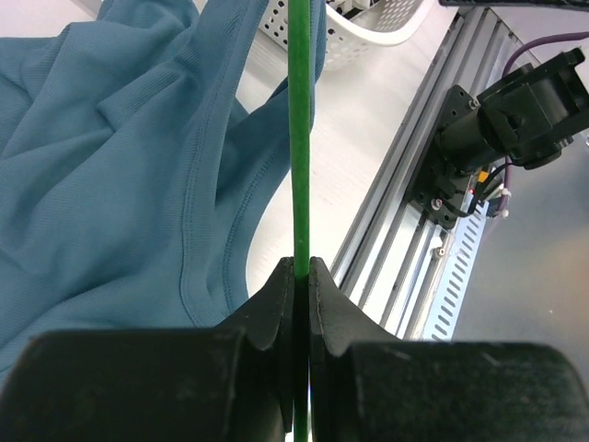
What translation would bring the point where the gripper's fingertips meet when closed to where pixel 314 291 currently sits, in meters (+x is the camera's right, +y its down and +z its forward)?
(0.003, 0.001, -0.045)

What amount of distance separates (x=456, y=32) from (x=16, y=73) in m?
0.54

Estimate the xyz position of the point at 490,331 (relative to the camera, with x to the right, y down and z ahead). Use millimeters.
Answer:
(214, 123, 400)

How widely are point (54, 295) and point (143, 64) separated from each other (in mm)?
165

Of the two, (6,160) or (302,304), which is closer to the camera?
(302,304)

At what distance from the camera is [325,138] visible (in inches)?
14.30

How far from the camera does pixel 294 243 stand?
11.8 cm

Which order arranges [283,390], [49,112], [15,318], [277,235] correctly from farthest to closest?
[277,235] → [49,112] → [15,318] → [283,390]

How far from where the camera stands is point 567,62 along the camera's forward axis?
0.29 metres

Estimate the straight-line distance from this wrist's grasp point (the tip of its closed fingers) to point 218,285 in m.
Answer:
0.14

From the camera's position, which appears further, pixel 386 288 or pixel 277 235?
pixel 386 288

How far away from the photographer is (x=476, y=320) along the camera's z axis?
1.295 ft

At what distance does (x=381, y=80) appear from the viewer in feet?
1.38

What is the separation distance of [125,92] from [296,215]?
0.638 ft

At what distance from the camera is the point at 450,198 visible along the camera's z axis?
0.41 meters

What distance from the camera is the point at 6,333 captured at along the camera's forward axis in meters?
0.19

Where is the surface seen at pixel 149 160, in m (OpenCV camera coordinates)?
(-0.101, -0.041, 0.241)

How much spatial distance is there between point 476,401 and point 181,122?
269 millimetres

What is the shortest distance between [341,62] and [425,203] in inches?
6.82

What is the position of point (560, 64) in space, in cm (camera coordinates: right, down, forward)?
(21.7, -13.0, 29.6)

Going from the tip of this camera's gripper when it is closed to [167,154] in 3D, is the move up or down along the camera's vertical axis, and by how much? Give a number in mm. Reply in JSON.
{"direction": "up", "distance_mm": 67}

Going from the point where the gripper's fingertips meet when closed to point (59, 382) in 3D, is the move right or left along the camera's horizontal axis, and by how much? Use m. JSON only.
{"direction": "left", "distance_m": 0.022}

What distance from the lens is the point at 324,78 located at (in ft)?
1.25

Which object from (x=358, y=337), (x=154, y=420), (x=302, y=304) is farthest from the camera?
(x=302, y=304)

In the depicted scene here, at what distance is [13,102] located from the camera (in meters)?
0.24

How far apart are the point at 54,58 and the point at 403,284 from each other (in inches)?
13.62

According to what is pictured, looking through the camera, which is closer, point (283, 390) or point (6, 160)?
point (283, 390)
